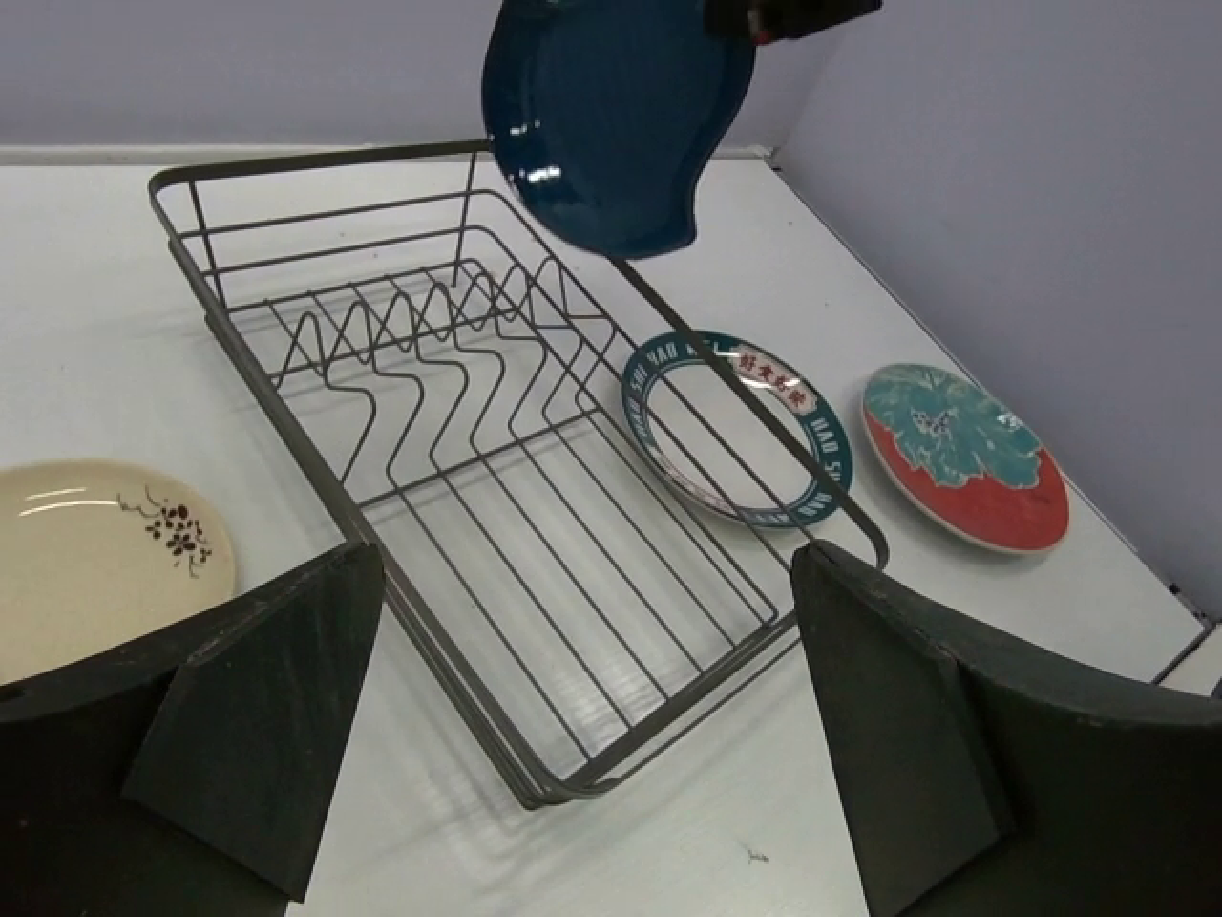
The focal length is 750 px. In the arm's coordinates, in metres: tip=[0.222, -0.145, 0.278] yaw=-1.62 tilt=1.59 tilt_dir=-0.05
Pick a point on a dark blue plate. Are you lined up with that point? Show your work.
Dark blue plate: pixel (613, 100)
Where the gripper would land if lowered straight down: (413, 861)
Offset right in the image ≈ 0.024 m
Offset up in the image ≈ 0.329 m
Image right, in the arm's axes = (cos(yaw), sin(yaw)) = (cos(-1.62), sin(-1.62)) = (-0.049, -0.999)
Image up, in the arm's axes = (-sin(yaw), cos(yaw)) = (0.999, -0.049)
Move = offset right × image right + offset up × image up = 0.024 × (-0.049, -0.999) + 0.329 × (0.999, -0.049) = (0.327, -0.040) m
New position = tip + move = (0.222, -0.145) + (0.327, -0.040) = (0.549, -0.185) m
Distance to move = √(0.327² + (-0.040)²) = 0.329 m
Lined up (within 0.02 m)? 0.329 ≥ 0.02, so no
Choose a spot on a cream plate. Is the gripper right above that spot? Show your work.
Cream plate: pixel (117, 553)
Where the gripper would land if lowered straight down: (413, 861)
Offset right in the image ≈ -0.174 m
Offset up in the image ≈ 0.130 m
Image right, in the arm's axes = (cos(yaw), sin(yaw)) = (cos(-1.62), sin(-1.62)) = (-0.049, -0.999)
Image up, in the arm's axes = (-sin(yaw), cos(yaw)) = (0.999, -0.049)
Move = offset right × image right + offset up × image up = -0.174 × (-0.049, -0.999) + 0.130 × (0.999, -0.049) = (0.138, 0.167) m
New position = tip + move = (0.222, -0.145) + (0.138, 0.167) = (0.360, 0.022) m
Distance to move = √(0.138² + 0.167²) = 0.217 m
Lined up (within 0.02 m)? 0.217 ≥ 0.02, so no
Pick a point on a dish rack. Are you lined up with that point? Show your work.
Dish rack: pixel (430, 362)
Where the gripper would land if lowered straight down: (413, 861)
Offset right in the image ≈ -0.043 m (measured parallel to the ground, though from here the point appears right of the landing spot)
Offset up in the image ≈ 0.322 m
Image right, in the arm's axes = (cos(yaw), sin(yaw)) = (cos(-1.62), sin(-1.62)) = (-0.049, -0.999)
Image up, in the arm's axes = (-sin(yaw), cos(yaw)) = (0.999, -0.049)
Move = offset right × image right + offset up × image up = -0.043 × (-0.049, -0.999) + 0.322 × (0.999, -0.049) = (0.324, 0.027) m
New position = tip + move = (0.222, -0.145) + (0.324, 0.027) = (0.546, -0.118) m
Distance to move = √(0.324² + 0.027²) = 0.325 m
Lined up (within 0.02 m)? 0.325 ≥ 0.02, so no
